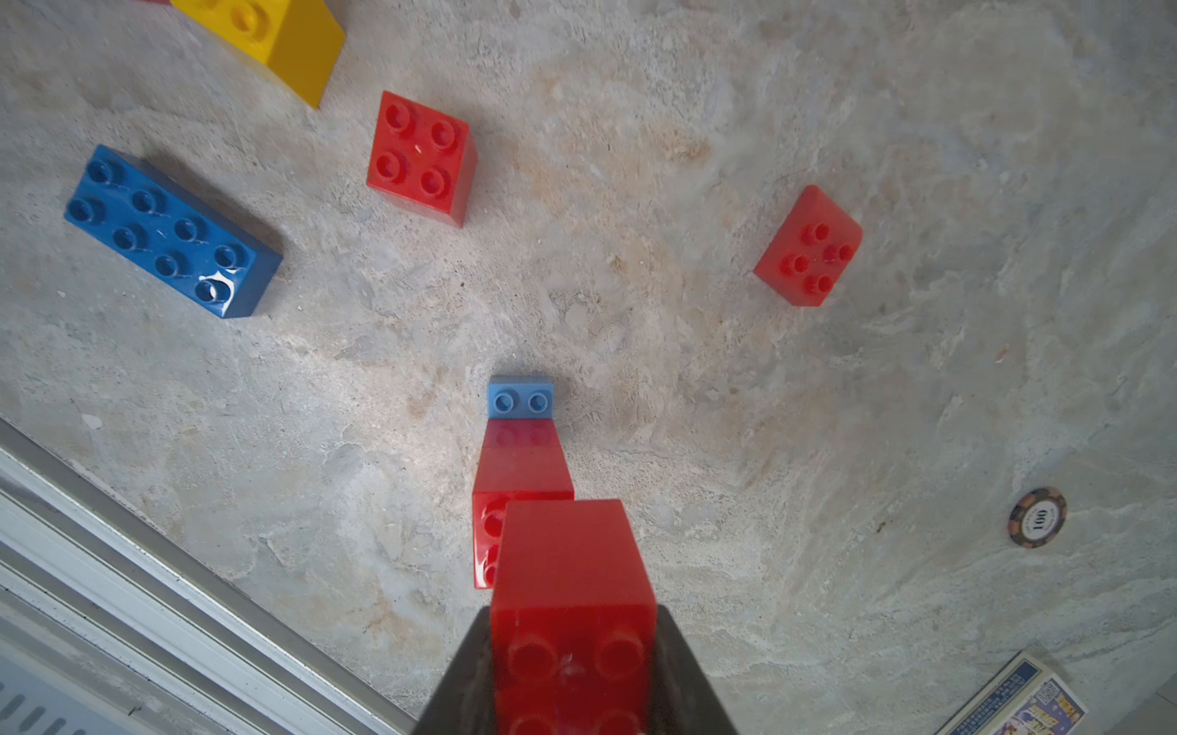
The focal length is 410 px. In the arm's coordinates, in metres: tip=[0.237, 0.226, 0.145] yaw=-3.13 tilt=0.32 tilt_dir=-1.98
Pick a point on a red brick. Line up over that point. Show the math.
Red brick: at (573, 572)
Going straight down, the gripper lands at: (574, 622)
Gap right in the picture ≈ -0.002 m
Gap up in the picture ≈ 0.016 m
Picture right, in the arm's axes = (cos(yaw), sin(yaw)) = (cos(-3.13), sin(-3.13)) = (-1.000, -0.012)
Picture up, in the arm's axes = (-sin(yaw), cos(yaw)) = (0.012, -1.000)
Move = gap right · picture right + gap up · picture up = -0.002 · (-1.000, -0.012) + 0.016 · (0.012, -1.000) = (0.002, -0.016) m
Target = tip + move = (0.237, 0.226) + (0.002, -0.016) = (0.239, 0.210) m
Distance to move = √(0.002² + (-0.016)²) = 0.016 m
Lined up to begin with (within 0.02 m)? 0.016 < 0.02, so yes
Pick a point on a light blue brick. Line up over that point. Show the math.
Light blue brick: at (520, 394)
Going straight down, the gripper lands at: (574, 622)
Gap right in the picture ≈ -0.012 m
Gap up in the picture ≈ 0.028 m
Picture right, in the arm's axes = (cos(yaw), sin(yaw)) = (cos(-3.13), sin(-3.13)) = (-1.000, -0.012)
Picture up, in the arm's axes = (-sin(yaw), cos(yaw)) = (0.012, -1.000)
Move = gap right · picture right + gap up · picture up = -0.012 · (-1.000, -0.012) + 0.028 · (0.012, -1.000) = (0.012, -0.028) m
Target = tip + move = (0.237, 0.226) + (0.012, -0.028) = (0.249, 0.198) m
Distance to move = √(0.012² + (-0.028)²) = 0.030 m
Lined up to begin with (within 0.02 m)? 0.030 ≥ 0.02, so no
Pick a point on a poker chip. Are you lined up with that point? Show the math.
Poker chip: at (1036, 517)
Going straight down, the gripper lands at: (574, 622)
Gap right in the picture ≈ 0.335 m
Gap up in the picture ≈ -0.060 m (measured parallel to the ground, though from here the point appears above the landing spot)
Picture right, in the arm's axes = (cos(yaw), sin(yaw)) = (cos(-3.13), sin(-3.13)) = (-1.000, -0.012)
Picture up, in the arm's axes = (-sin(yaw), cos(yaw)) = (0.012, -1.000)
Move = gap right · picture right + gap up · picture up = 0.335 · (-1.000, -0.012) + (-0.060) · (0.012, -1.000) = (-0.336, 0.056) m
Target = tip + move = (0.237, 0.226) + (-0.336, 0.056) = (-0.099, 0.282) m
Distance to move = √((-0.336)² + 0.056²) = 0.341 m
Lined up (within 0.02 m)? 0.341 ≥ 0.02, so no
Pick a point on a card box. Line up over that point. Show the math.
Card box: at (1013, 707)
Going straight down, the gripper lands at: (574, 622)
Gap right in the picture ≈ 0.336 m
Gap up in the picture ≈ -0.191 m
Picture right, in the arm's axes = (cos(yaw), sin(yaw)) = (cos(-3.13), sin(-3.13)) = (-1.000, -0.012)
Picture up, in the arm's axes = (-sin(yaw), cos(yaw)) = (0.012, -1.000)
Move = gap right · picture right + gap up · picture up = 0.336 · (-1.000, -0.012) + (-0.191) · (0.012, -1.000) = (-0.338, 0.187) m
Target = tip + move = (0.237, 0.226) + (-0.338, 0.187) = (-0.101, 0.413) m
Distance to move = √((-0.338)² + 0.187²) = 0.386 m
Lined up to begin with (within 0.02 m)? 0.386 ≥ 0.02, so no
